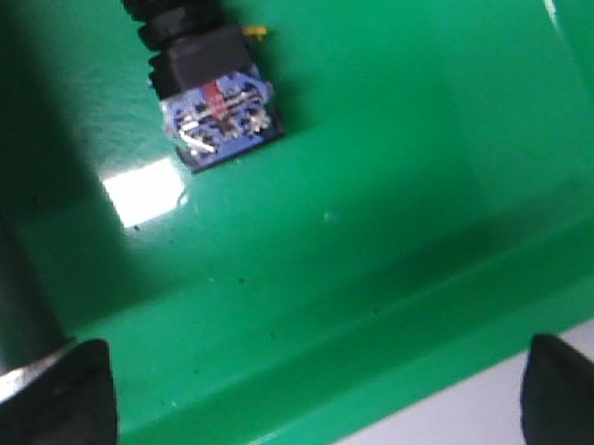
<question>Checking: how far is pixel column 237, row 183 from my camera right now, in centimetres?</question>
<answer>23.5</answer>
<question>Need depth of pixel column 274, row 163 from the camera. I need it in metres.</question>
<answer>0.235</answer>
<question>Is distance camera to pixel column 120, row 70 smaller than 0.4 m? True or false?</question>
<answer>True.</answer>
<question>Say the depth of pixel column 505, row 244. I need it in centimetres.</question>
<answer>24.3</answer>
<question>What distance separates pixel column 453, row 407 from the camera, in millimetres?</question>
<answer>252</answer>
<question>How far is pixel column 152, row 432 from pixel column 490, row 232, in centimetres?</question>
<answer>14.3</answer>
